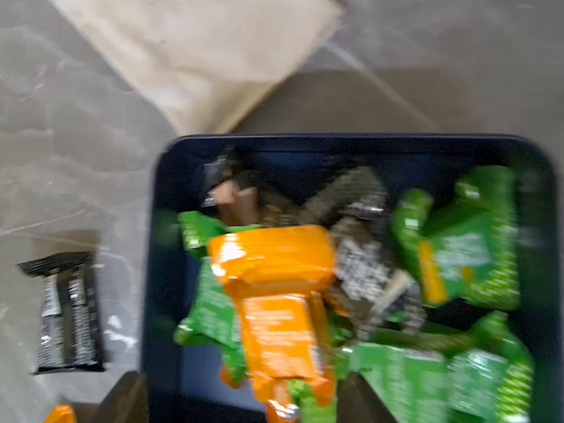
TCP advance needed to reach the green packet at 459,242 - 8 centimetres
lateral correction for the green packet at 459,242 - right
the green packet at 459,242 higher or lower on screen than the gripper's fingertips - higher
